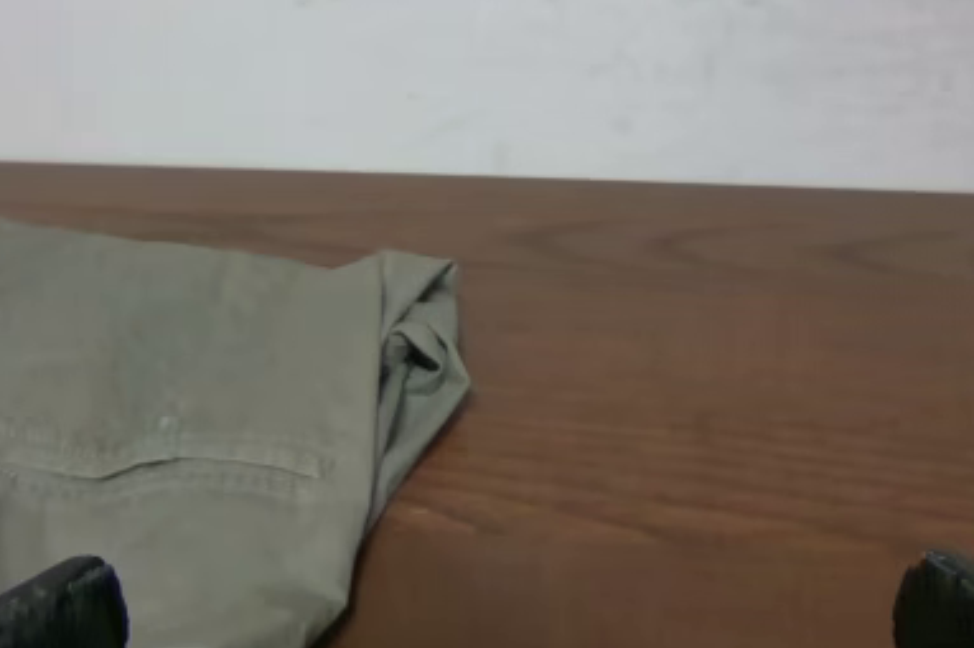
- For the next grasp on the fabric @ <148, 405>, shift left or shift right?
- Left, no doubt.
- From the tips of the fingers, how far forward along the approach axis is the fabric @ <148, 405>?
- 21.2 cm in the pointing direction.
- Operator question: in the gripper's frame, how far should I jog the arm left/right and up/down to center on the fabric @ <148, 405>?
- Go 15.0 cm to the left and 11.2 cm down.
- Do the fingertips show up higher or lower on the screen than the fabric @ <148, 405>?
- The fingertips are lower in the photo.
